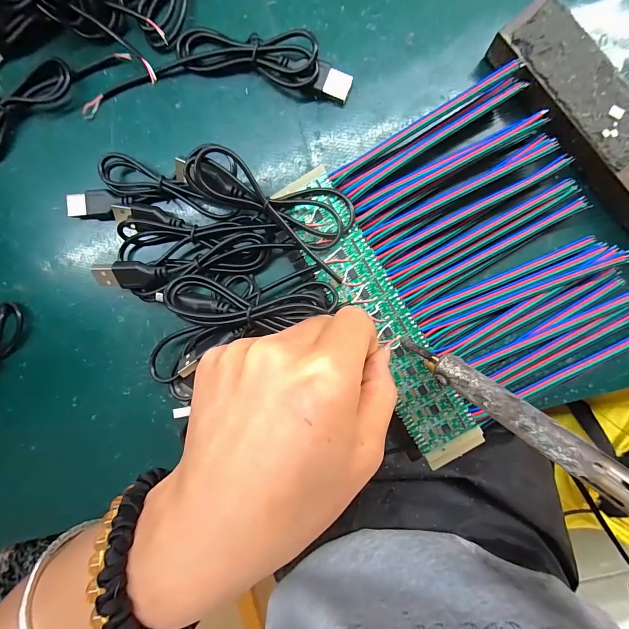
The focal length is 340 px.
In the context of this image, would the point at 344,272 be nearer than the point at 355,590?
Yes

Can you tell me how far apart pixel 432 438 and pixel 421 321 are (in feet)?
0.208

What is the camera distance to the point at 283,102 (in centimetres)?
18.4

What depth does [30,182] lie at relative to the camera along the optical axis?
0.202 meters

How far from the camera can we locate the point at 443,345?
0.182m

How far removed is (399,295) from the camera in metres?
0.182

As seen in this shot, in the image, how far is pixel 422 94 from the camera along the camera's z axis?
0.177 m

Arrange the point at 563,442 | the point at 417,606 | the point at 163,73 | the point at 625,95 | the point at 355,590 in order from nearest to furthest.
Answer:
the point at 563,442 → the point at 625,95 → the point at 163,73 → the point at 417,606 → the point at 355,590

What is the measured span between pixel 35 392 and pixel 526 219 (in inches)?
11.85

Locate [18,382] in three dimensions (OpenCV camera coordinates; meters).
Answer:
(-0.184, 0.042, 0.212)

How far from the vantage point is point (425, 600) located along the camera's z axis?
0.221m

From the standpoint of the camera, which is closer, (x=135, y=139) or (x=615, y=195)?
(x=615, y=195)

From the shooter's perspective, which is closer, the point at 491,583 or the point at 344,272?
the point at 344,272

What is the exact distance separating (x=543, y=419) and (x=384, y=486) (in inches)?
8.37

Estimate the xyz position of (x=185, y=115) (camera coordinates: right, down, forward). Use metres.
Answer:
(-0.072, -0.111, 0.190)

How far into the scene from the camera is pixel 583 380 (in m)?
0.180

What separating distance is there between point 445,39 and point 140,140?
0.172 m

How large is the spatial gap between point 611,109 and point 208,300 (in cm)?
20.5

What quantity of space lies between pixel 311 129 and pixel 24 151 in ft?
0.560

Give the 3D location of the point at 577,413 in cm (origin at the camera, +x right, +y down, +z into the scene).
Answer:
(54.8, 20.6, 71.1)

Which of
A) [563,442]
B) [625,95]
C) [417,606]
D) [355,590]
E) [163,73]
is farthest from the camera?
[355,590]

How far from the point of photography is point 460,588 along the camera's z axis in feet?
0.731

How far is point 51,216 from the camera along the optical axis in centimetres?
20.1
